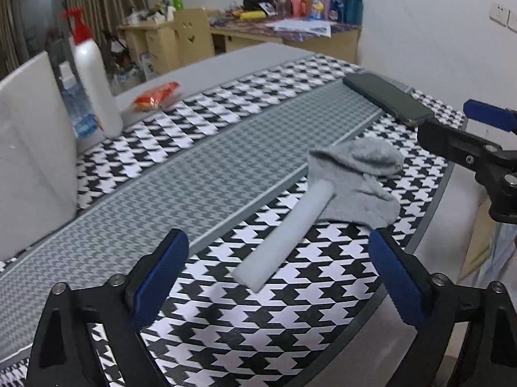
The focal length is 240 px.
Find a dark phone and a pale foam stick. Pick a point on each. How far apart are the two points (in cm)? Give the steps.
Dark phone: at (387, 103), depth ~ 31.6 cm
Pale foam stick: at (288, 238), depth ~ 16.6 cm
Gap in the image plane ~ 21.0 cm
Depth gap = 31.6 - 16.6 = 15.0 cm
Straight-line distance = sqrt(gap in the image plane**2 + depth gap**2) = sqrt(21.0**2 + 15.0**2) = 25.8 cm
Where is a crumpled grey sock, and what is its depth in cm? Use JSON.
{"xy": [356, 181], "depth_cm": 21.1}
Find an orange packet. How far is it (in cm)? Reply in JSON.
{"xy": [156, 96], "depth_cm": 32.2}
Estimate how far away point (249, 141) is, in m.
0.266
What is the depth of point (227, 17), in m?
1.052
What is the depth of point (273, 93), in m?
0.360
